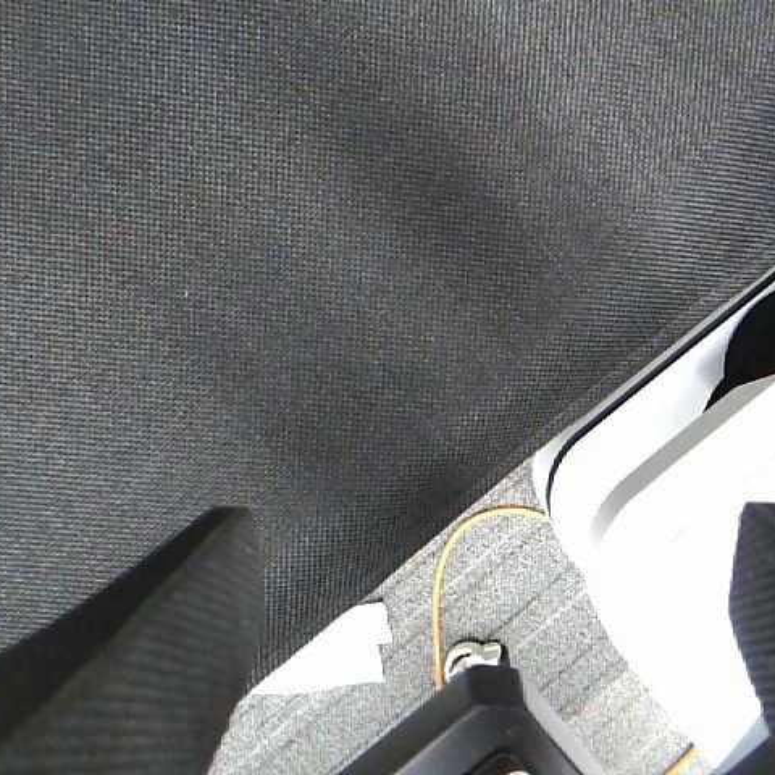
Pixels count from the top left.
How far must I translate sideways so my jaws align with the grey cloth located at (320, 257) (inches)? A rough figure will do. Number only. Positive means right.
-2
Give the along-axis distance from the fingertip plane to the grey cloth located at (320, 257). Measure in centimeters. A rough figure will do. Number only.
14
